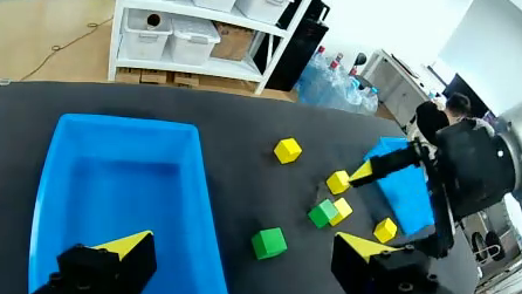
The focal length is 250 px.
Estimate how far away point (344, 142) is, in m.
0.557
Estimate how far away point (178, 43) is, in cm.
137.6
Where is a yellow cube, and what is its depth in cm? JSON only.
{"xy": [287, 151], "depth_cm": 41.0}
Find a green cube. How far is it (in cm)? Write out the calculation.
Position in the image: (269, 243)
Opposite edges: (254, 248), (283, 238)
Apparent size = sqrt((283 - 254)**2 + (248 - 238)**2) = 31 px
Actual size ~ 3.8 cm
Depth = focal length * actual size / apparent size = 250 * 3.8 / 31 = 30.6 cm
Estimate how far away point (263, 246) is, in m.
0.278
